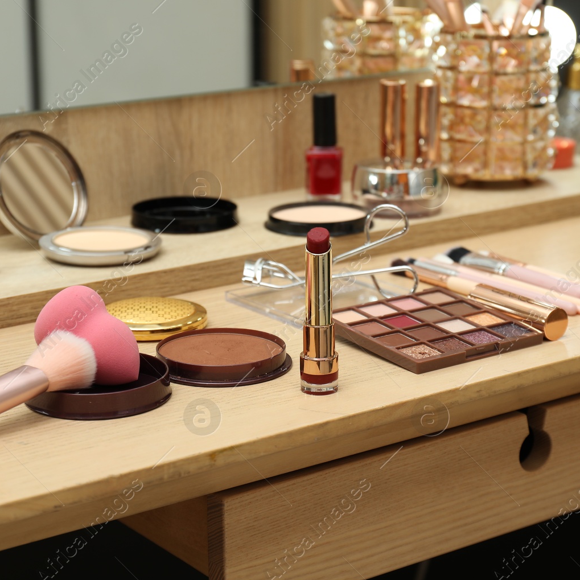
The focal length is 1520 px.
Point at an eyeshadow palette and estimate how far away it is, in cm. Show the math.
Pixel: (432, 329)
Endpoints: (336, 324), (543, 335)
Span in the image = √((543 − 336)² + (335 − 324)²) = 207 px
Physical span ≈ 12.0 cm
Depth = focal length × physical span ÷ span in the image = 1520 × 12.0 ÷ 207 = 88.1 cm
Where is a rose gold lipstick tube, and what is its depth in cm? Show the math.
Pixel: (319, 325)
Endpoints: (317, 229), (319, 393)
Span in the image = √((319 − 317)² + (393 − 229)²) = 164 px
Physical span ≈ 8.6 cm
Depth = focal length × physical span ÷ span in the image = 1520 × 8.6 ÷ 164 = 79.7 cm
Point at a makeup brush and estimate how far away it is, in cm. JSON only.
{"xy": [517, 284], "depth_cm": 93.8}
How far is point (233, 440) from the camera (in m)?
0.76
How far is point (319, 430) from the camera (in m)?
0.78
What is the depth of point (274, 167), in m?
1.15
